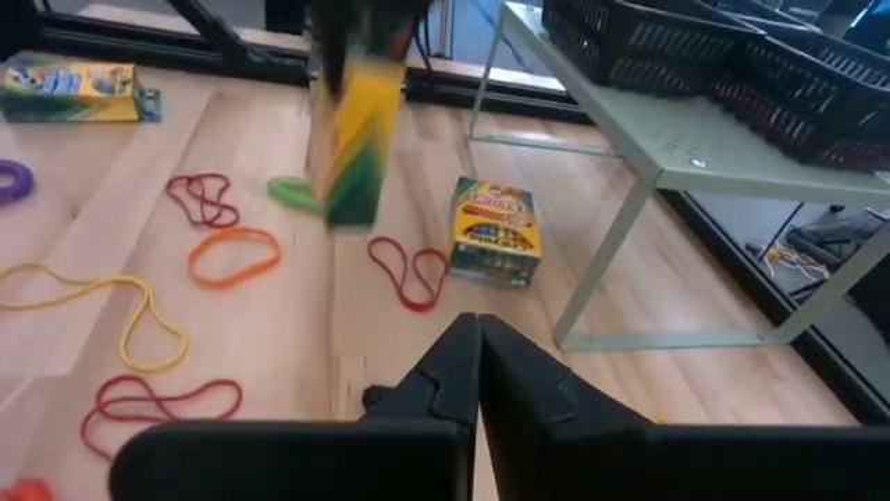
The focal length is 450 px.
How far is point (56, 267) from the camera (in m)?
0.29
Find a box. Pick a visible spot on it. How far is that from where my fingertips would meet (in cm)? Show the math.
Where the fingertips would meet: at (484, 330), depth ≈ 10.9 cm
Box: at (495, 237), depth ≈ 37.3 cm
Ahead = object depth − fingertip depth = 37.3 − 10.9 = 26.4 cm
Right of the fingertips ≈ 3.5 cm
Down from the fingertips ≈ -3.2 cm
Distance = √(ahead² + right² + down²) = √(26.4² + 3.5² + (-3.2)²) = 26.8 cm
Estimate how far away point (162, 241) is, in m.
0.33
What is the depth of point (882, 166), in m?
0.28
